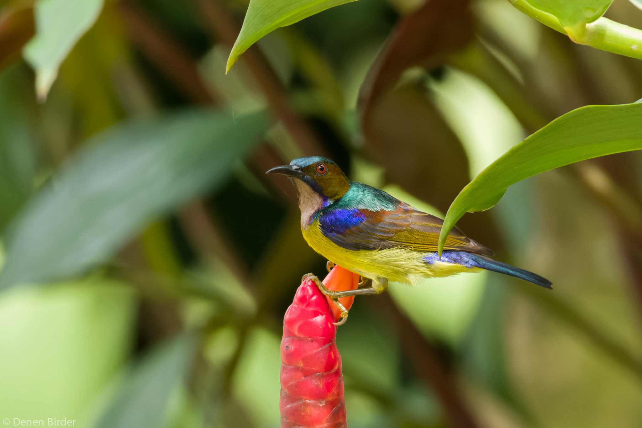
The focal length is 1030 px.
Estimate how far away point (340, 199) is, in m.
0.441
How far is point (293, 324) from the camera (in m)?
0.410
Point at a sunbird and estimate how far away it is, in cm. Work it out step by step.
Position in the image: (379, 233)
Endpoints: (268, 171), (551, 287)
Span in pixels = √((551 - 268)² + (287 - 171)²) = 306 px
Physical span ≈ 12.8 cm
Depth = focal length × physical span / span in pixels = 1030 × 12.8 / 306 = 43.1 cm
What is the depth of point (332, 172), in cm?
42.9
